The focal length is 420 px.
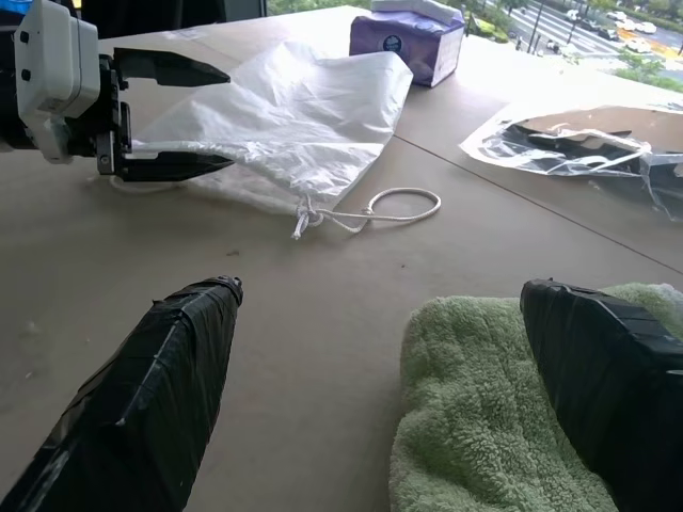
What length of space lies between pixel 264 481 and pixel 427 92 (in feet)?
1.424

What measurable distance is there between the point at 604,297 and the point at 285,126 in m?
0.325

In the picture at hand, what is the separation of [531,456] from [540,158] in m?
0.262

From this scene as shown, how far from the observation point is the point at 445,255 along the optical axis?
259 mm

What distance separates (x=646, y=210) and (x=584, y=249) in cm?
8.2

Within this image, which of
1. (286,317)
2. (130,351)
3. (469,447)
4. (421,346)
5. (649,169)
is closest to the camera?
(130,351)

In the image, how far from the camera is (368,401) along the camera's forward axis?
183 mm

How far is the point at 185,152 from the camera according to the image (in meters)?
0.279

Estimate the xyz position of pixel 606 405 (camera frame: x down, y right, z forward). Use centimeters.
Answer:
(2.4, 4.4, 6.8)

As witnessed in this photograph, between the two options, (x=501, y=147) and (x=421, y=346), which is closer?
(x=421, y=346)

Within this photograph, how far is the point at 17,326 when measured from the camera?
0.689ft

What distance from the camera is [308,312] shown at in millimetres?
223

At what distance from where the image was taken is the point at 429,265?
0.830 feet

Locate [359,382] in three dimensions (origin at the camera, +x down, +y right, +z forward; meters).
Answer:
(0.056, 0.010, 0.190)

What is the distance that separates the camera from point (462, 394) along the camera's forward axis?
0.144m

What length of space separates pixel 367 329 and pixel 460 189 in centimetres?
15.7

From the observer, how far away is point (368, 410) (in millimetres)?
180

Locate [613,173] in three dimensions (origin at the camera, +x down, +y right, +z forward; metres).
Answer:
(-0.061, 0.197, 0.299)

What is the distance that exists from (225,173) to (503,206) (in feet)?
0.676

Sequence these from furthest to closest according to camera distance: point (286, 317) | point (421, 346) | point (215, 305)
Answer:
1. point (286, 317)
2. point (421, 346)
3. point (215, 305)

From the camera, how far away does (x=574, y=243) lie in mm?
272

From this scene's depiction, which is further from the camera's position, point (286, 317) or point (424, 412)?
point (286, 317)

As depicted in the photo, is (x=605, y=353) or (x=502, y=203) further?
(x=502, y=203)
